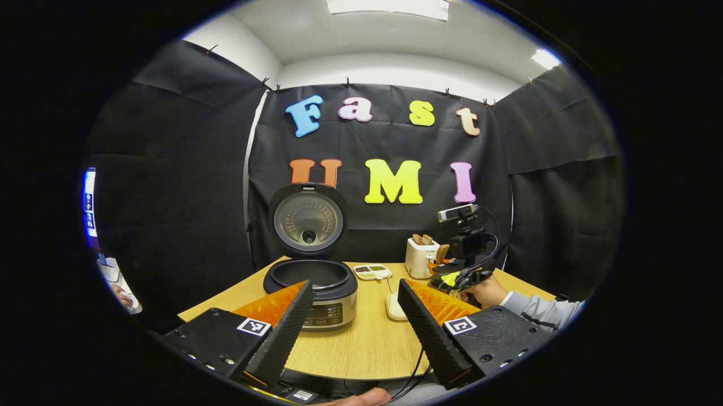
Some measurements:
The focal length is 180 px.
<question>Distance from the surface at x=350, y=340 to the surface at x=275, y=242, in millimetres? No need to be exact. Digits only.</question>
<answer>356</answer>
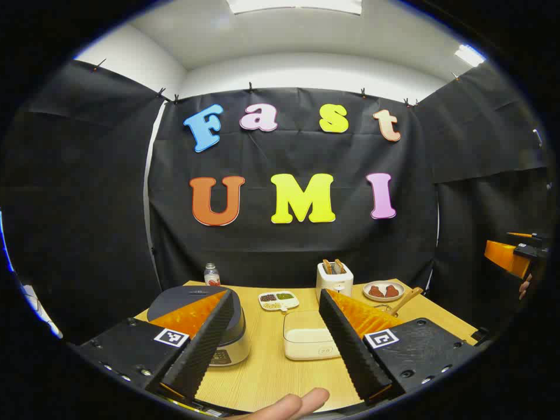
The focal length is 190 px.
<question>Distance from the white toaster located at x=335, y=279 to the small bottle located at x=212, y=274, in millimetres? No need to be exact. Digits only.</question>
<answer>470</answer>
